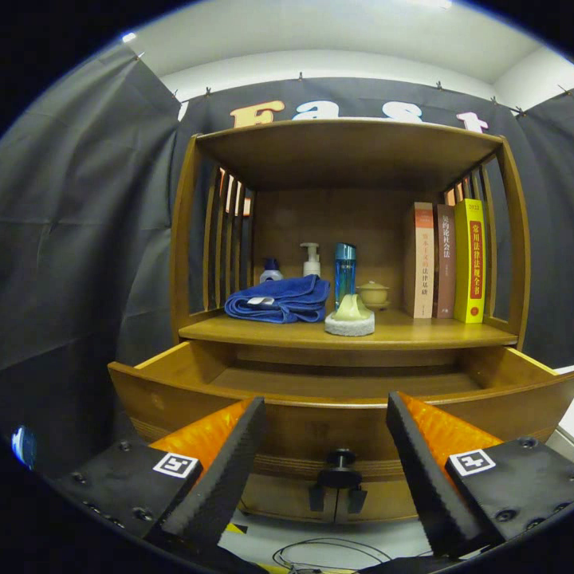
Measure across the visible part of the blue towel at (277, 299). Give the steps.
True span ≈ 19.4 cm
Opposite edges: (225, 302), (326, 297)
Apparent span = √((326 − 225)² + (302 − 297)²) = 101 px
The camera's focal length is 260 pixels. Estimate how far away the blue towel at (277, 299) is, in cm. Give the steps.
Depth = focal length × true span ÷ apparent span = 260 × 19.4 ÷ 101 = 49.9 cm
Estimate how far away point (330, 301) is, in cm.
68.5
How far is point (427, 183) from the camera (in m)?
0.586
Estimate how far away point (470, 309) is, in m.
0.446
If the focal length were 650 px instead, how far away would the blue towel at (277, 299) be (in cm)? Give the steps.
Depth = focal length × true span ÷ apparent span = 650 × 19.4 ÷ 101 = 124.9 cm
